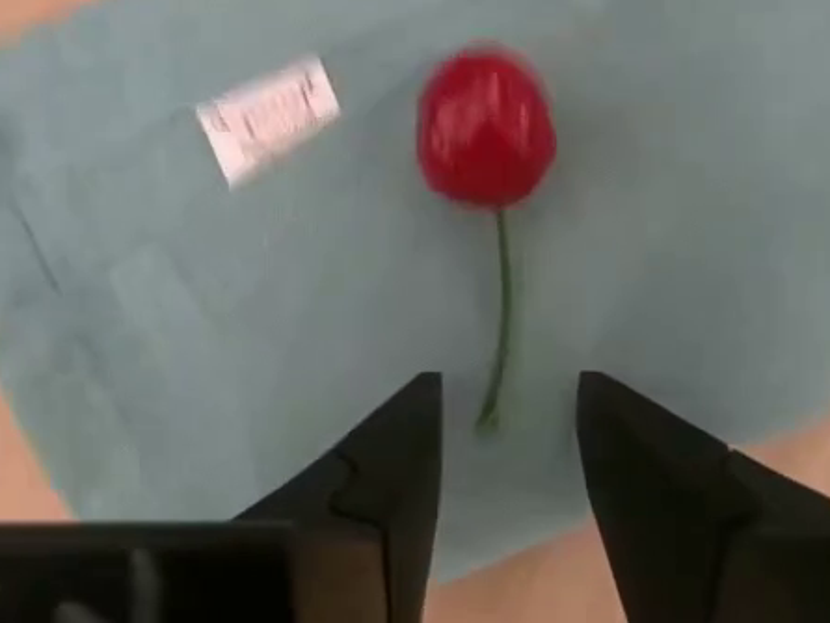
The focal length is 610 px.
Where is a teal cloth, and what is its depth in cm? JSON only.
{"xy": [788, 225], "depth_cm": 10.6}
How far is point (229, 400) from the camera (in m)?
0.114
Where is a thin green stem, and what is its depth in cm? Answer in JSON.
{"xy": [490, 411], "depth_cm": 11.3}
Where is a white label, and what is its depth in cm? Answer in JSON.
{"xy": [257, 121], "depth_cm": 11.2}
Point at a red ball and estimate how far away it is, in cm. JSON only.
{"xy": [486, 127], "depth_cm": 9.2}
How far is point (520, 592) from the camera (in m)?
0.120
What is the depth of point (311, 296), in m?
0.113
